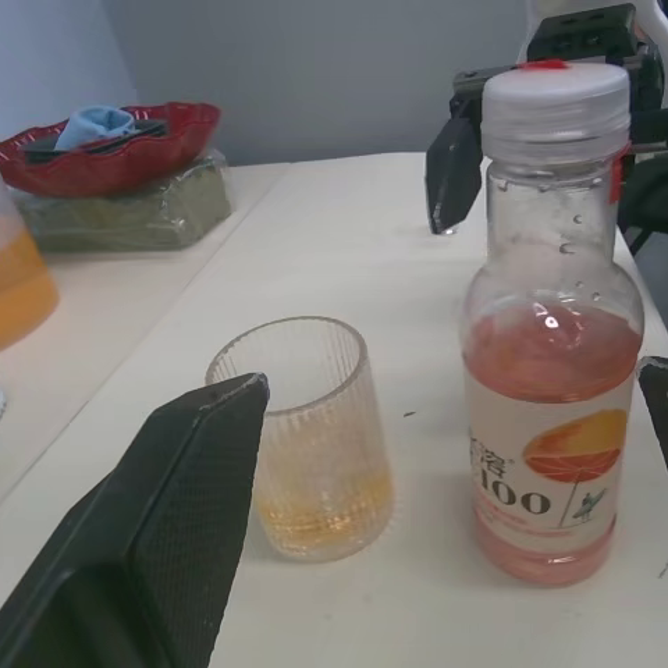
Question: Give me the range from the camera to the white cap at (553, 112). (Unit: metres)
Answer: I'd say 0.136 metres.

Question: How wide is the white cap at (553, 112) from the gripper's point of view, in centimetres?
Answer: 3.7 centimetres

